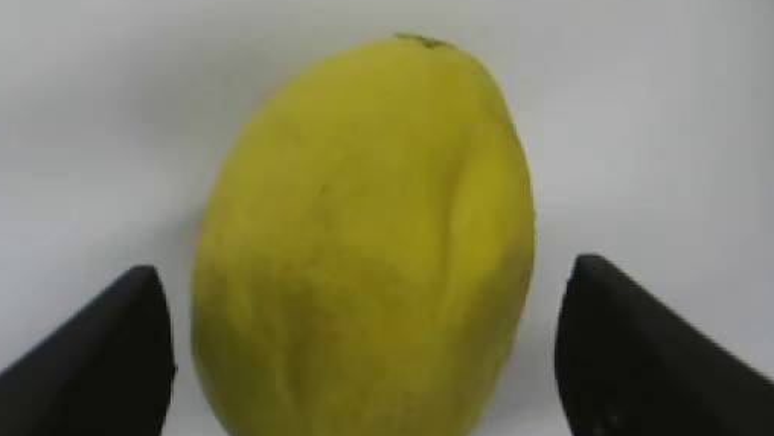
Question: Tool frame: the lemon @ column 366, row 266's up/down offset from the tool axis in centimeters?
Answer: About 1.7 cm up.

